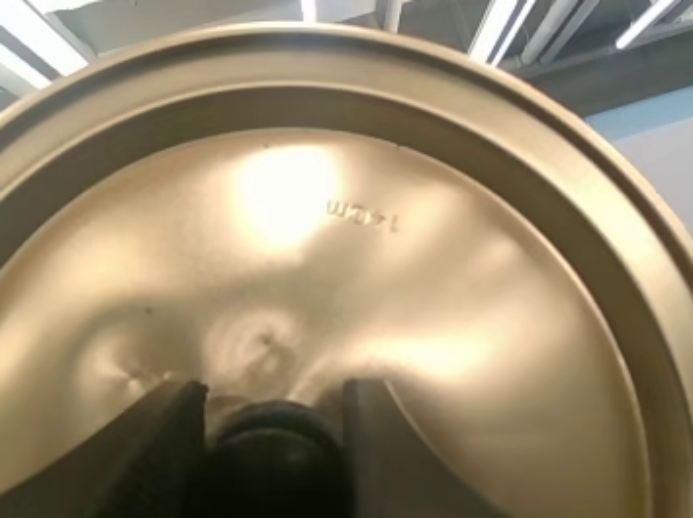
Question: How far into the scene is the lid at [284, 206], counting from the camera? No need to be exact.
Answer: 147 millimetres.

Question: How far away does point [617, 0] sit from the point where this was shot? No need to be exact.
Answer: 4885 millimetres.

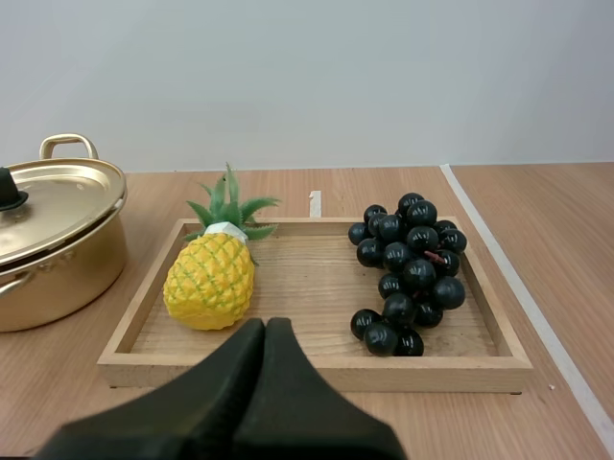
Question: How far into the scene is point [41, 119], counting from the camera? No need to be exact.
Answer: 454 millimetres.

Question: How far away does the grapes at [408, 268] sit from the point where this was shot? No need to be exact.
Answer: 239 millimetres.

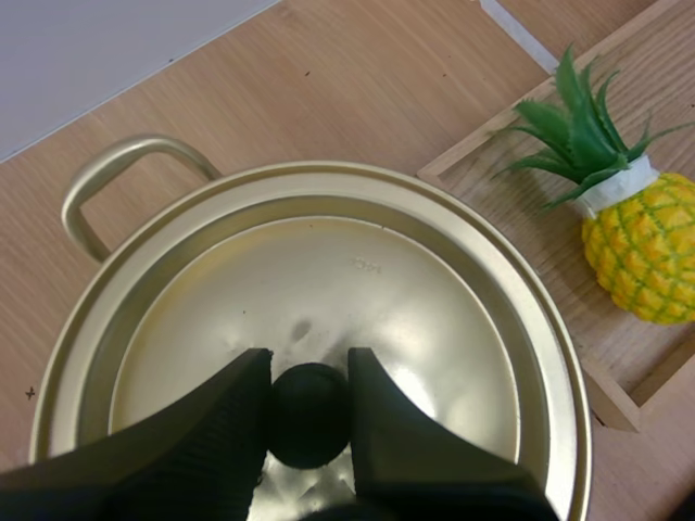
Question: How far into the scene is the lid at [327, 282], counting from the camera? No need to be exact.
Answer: 148 millimetres.

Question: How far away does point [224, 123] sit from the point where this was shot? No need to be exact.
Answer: 241 millimetres.

